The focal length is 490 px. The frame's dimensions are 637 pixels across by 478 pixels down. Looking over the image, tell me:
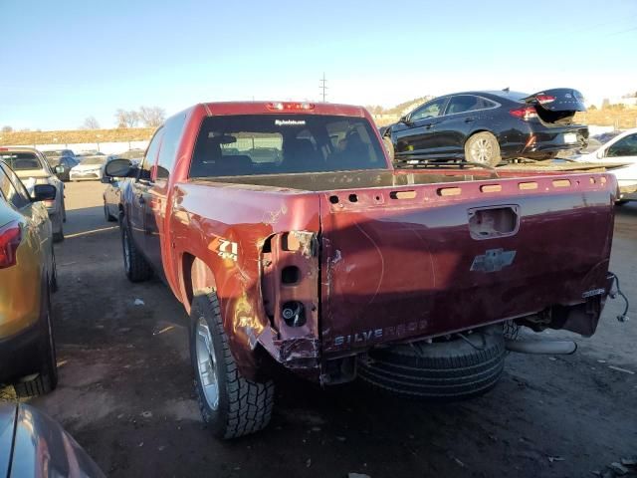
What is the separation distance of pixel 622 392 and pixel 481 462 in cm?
150

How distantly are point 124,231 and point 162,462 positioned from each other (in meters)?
4.18

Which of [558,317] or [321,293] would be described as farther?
[558,317]

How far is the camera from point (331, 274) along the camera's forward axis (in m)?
2.06

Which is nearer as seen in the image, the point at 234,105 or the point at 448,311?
the point at 448,311

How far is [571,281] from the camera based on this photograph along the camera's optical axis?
2797 millimetres

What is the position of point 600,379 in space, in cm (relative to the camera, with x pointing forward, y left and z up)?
(371, -215, -107)

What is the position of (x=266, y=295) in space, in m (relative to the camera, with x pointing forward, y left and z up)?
(2.12, 0.23, -0.25)

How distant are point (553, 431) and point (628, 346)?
1.76 m

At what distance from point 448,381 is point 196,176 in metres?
2.33

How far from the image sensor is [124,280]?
6645 millimetres

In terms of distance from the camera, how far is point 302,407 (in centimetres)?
336

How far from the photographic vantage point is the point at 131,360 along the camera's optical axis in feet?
13.4

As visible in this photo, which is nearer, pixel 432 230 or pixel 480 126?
pixel 432 230

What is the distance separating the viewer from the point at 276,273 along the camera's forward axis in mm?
2062

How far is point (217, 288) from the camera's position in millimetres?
2631

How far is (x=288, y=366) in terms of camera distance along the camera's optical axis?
2.10 meters

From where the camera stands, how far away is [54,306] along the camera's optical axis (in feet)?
18.0

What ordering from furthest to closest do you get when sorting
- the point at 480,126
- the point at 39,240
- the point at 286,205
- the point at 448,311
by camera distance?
the point at 480,126 > the point at 39,240 > the point at 448,311 > the point at 286,205

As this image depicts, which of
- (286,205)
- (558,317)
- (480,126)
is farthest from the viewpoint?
(480,126)

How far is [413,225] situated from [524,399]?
78.5 inches

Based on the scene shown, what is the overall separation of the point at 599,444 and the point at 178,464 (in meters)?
2.47

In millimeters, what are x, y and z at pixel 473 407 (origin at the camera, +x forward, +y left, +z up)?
(3355, -1067, -1163)
